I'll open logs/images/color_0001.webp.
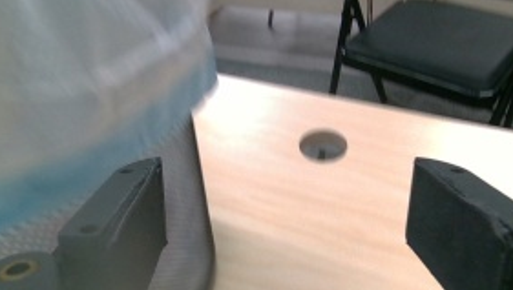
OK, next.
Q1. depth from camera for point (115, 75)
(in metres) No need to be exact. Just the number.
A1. 0.13

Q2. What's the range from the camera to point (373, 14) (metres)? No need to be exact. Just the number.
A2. 1.44

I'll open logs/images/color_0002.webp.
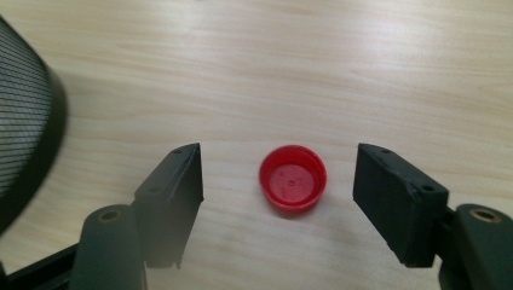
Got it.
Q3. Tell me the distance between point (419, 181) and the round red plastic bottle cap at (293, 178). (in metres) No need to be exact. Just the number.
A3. 0.07

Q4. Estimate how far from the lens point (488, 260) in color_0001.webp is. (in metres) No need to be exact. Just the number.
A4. 0.07

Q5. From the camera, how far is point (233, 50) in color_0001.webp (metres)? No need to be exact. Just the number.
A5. 2.02

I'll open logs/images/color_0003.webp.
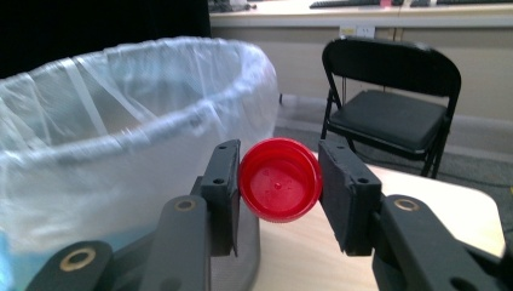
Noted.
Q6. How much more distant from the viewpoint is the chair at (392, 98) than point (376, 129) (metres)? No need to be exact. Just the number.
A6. 0.19

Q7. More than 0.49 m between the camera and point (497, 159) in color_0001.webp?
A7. Nope.

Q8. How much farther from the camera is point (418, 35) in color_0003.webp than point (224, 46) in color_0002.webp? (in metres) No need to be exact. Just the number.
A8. 1.07

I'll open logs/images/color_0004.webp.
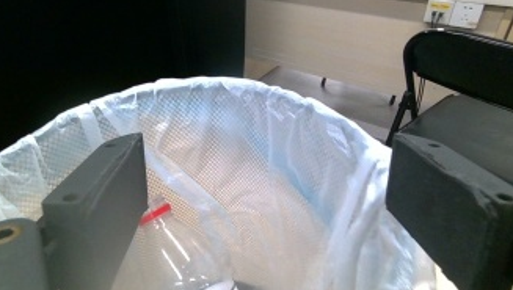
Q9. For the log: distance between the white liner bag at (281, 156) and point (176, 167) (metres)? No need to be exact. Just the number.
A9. 0.09

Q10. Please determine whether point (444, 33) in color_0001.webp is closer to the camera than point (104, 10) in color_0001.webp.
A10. Nope.

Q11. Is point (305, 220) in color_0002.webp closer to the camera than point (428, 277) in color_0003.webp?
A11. Nope.

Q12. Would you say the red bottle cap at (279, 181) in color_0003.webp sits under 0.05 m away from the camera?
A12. Nope.

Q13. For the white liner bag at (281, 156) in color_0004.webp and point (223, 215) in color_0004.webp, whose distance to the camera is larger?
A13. point (223, 215) in color_0004.webp

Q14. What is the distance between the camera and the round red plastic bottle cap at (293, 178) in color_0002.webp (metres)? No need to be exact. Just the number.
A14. 0.14

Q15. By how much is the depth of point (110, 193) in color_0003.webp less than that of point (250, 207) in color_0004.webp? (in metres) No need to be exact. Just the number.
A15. 0.19

